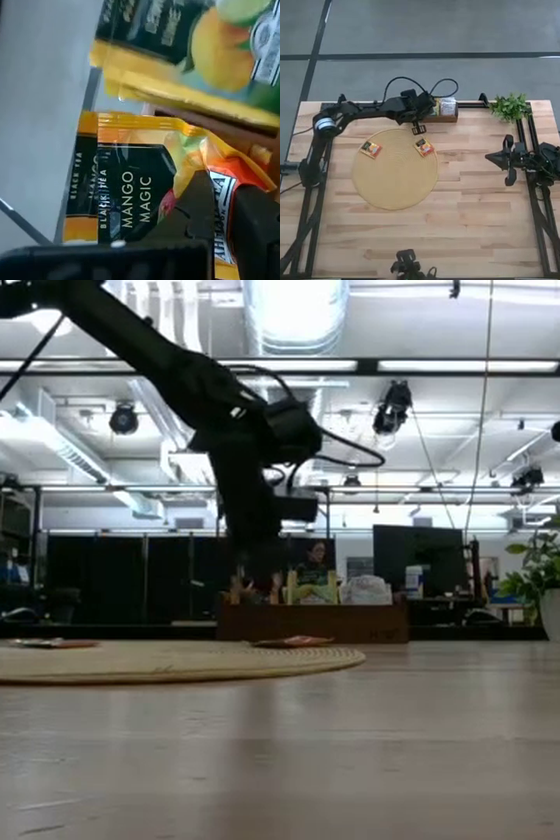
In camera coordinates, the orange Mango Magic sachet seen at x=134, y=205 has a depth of 0.13 m.
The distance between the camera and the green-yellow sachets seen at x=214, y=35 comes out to 0.11 m.
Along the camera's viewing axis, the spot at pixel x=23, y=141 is 1.93 m out.
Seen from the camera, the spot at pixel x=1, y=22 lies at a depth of 2.11 m.
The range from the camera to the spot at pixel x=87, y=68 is 1.54 m.
